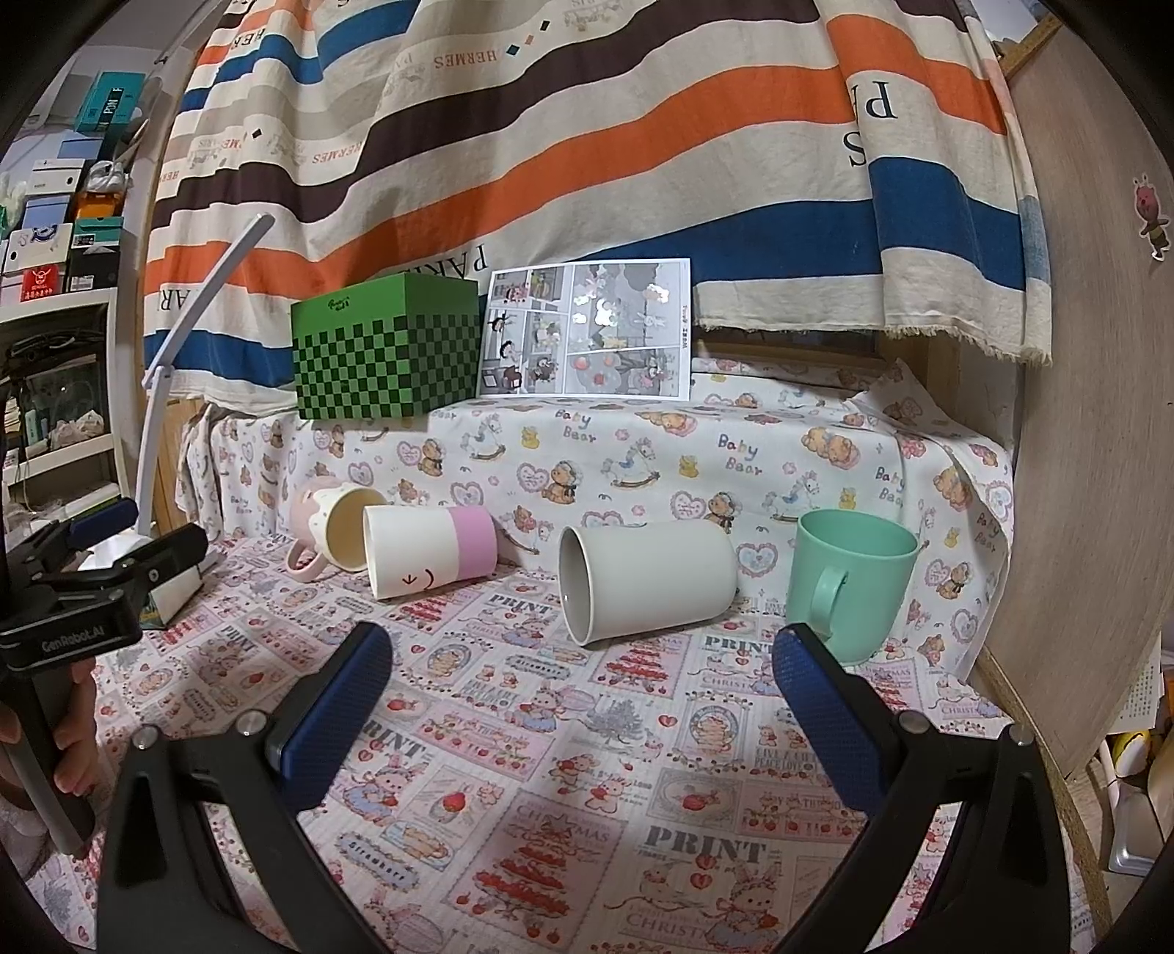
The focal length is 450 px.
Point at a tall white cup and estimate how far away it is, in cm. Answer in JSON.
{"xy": [625, 581], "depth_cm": 27.3}
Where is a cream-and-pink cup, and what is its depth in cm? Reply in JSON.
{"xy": [417, 548], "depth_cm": 33.5}
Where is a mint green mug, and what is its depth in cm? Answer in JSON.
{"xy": [853, 561], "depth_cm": 23.4}
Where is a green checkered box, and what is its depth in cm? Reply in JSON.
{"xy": [393, 346], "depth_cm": 36.3}
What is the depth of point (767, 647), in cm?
29.0
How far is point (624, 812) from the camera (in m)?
0.169
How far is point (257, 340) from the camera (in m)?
0.466
